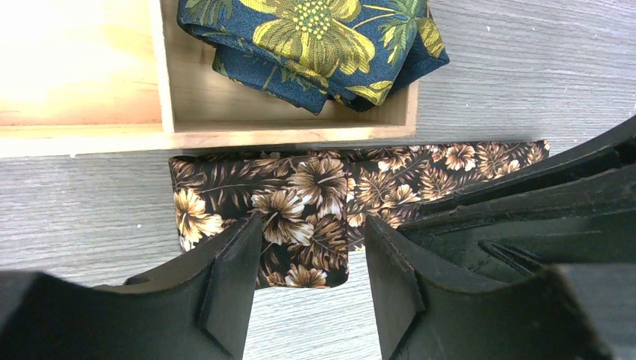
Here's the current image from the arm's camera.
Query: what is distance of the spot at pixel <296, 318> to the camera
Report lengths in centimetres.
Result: about 22.2 centimetres
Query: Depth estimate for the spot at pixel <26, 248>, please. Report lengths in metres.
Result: about 0.153 metres
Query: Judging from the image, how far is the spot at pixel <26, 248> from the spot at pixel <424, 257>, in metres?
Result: about 0.179 metres
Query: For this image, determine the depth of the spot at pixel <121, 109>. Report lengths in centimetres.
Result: about 15.0 centimetres
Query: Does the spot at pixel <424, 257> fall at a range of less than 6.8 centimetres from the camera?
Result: no
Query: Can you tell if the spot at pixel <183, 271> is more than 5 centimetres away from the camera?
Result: yes
